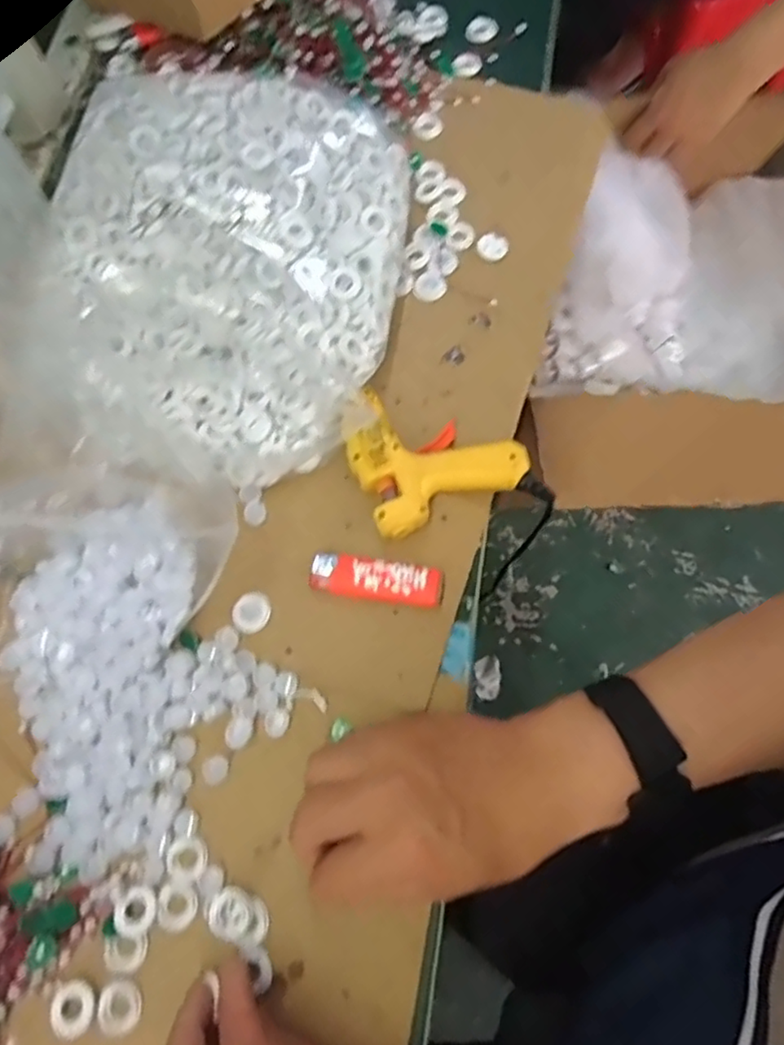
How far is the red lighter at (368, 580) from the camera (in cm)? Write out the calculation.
Edge pixels: (310, 570), (442, 590)
Physical size ≈ 8.5 cm
Size in pixels = √((442 - 310)² + (590 - 570)²) = 134 px
Focal length ≈ 630 px
Depth = focal length · physical size / size in pixels = 630 · 8.5 / 134 = 40.0 cm
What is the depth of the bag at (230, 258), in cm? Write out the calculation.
Edge pixels: (238, 74), (238, 488)
Physical size ≈ 29.1 cm
Size in pixels = 488 - 74 = 414 px
Depth = focal length · physical size / size in pixels = 630 · 29.1 / 414 = 44.3 cm
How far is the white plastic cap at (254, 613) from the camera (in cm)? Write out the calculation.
Edge pixels: (251, 592), (251, 634)
Physical size ≈ 2.7 cm
Size in pixels = 634 - 592 = 42 px
Depth = focal length · physical size / size in pixels = 630 · 2.7 / 42 = 40.5 cm
